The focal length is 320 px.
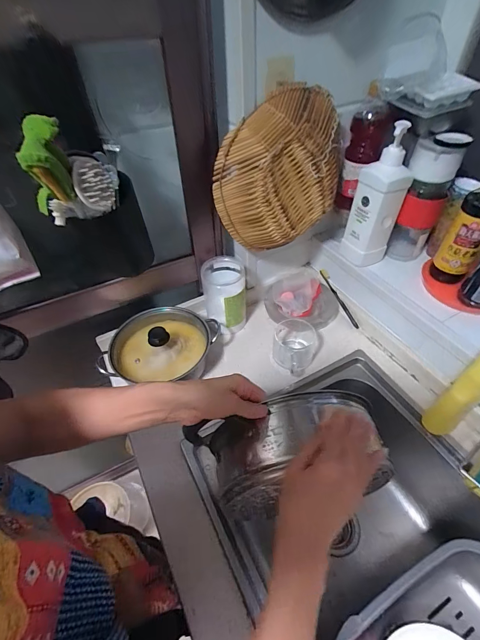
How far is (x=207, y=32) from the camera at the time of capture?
48.5 cm

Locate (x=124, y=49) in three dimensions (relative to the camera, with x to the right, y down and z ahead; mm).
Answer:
(-169, -396, 466)

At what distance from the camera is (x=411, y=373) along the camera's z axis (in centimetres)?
69.5

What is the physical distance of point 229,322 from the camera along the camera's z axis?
0.760m

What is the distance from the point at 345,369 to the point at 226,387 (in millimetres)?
421

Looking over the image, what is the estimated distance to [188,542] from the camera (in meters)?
0.509

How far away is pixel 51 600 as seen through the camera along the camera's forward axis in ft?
0.813

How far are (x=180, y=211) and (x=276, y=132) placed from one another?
313 millimetres

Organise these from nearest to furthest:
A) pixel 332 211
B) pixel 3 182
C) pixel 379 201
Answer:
1. pixel 3 182
2. pixel 379 201
3. pixel 332 211

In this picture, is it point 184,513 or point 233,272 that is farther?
point 233,272

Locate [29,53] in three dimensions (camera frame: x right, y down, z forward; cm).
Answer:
(-27.5, -34.8, 41.6)

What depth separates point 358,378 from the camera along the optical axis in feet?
2.332

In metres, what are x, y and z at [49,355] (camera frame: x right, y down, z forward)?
(-0.464, 0.086, 0.777)

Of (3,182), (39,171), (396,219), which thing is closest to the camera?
(39,171)

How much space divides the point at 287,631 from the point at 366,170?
2.369 feet

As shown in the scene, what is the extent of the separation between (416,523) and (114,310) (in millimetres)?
815

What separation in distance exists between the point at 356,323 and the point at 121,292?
22.53 inches

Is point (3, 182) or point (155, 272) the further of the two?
point (155, 272)

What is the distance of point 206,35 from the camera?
0.493m

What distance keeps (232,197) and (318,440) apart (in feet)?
1.467

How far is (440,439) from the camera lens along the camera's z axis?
1.919 ft

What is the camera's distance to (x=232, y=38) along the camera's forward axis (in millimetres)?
484

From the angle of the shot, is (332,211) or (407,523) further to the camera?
(332,211)
